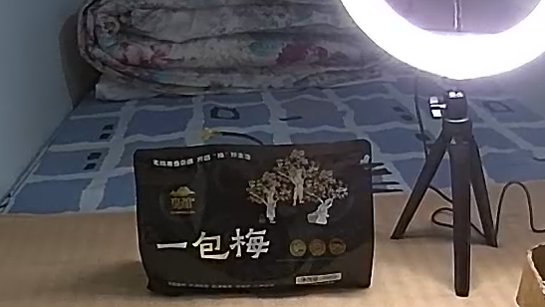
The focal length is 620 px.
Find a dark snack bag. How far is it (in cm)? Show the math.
Location: (229, 218)
Edges: (137, 221), (371, 211)
Apparent size = √((371 − 137)² + (221 − 211)²) = 234 px
Real size ≈ 23.4 cm
Distance = focal length × real size / apparent size = 620 × 23.4 / 234 = 62.0 cm
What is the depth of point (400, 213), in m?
0.764
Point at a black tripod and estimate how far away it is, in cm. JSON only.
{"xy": [451, 111], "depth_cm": 58.6}
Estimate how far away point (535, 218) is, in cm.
72.3
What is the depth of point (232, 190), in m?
0.605
